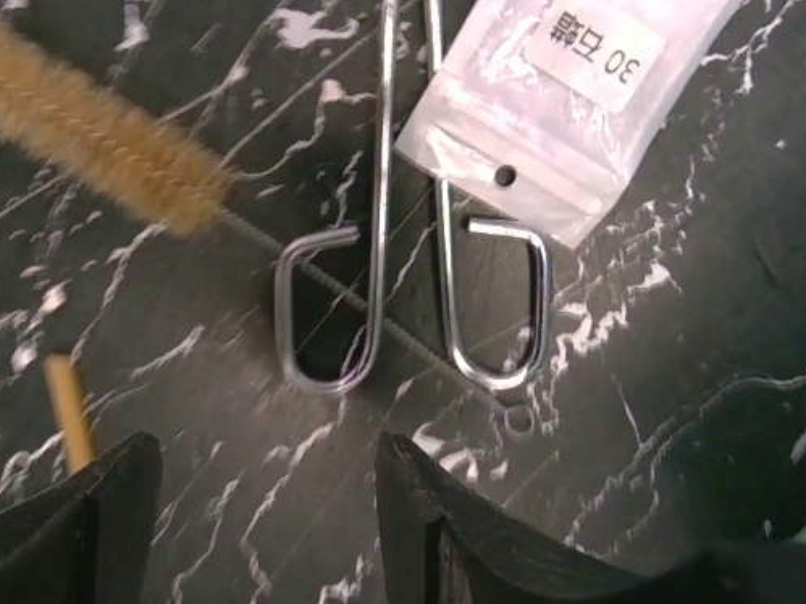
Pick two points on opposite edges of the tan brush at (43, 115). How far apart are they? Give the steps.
Physical size: about 2.5 cm
Endpoints: (24, 148), (73, 68)
Apparent size = sqrt((73 - 24)^2 + (148 - 68)^2) = 94 px
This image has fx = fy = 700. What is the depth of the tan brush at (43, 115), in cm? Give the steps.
Distance = focal length * physical size / apparent size = 700 * 2.5 / 94 = 18.6 cm
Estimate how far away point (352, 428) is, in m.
0.218
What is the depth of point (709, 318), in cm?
19.5
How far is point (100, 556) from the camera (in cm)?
10.0
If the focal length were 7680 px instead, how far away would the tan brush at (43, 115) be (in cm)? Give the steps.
Distance = focal length * physical size / apparent size = 7680 * 2.5 / 94 = 204.3 cm
